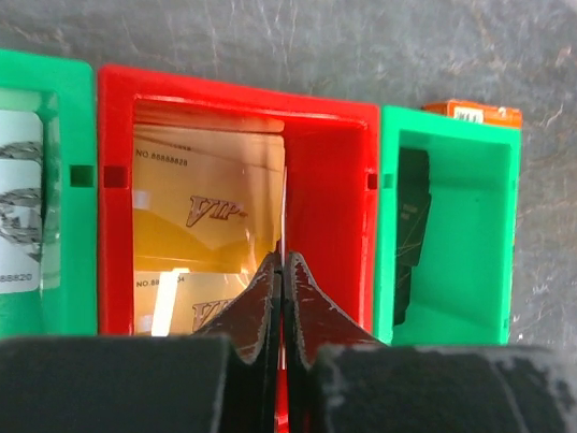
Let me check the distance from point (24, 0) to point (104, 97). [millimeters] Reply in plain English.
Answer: The distance from point (24, 0) to point (104, 97) is 96 mm.
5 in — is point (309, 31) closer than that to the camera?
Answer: nope
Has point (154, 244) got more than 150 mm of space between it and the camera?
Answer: yep
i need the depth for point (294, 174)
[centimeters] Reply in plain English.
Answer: Looking through the camera, point (294, 174) is about 23.6 cm away.
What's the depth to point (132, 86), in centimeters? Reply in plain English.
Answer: Point (132, 86) is at a depth of 13.3 cm.
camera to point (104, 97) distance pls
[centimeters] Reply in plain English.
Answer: The distance between the lens and point (104, 97) is 12.9 cm.
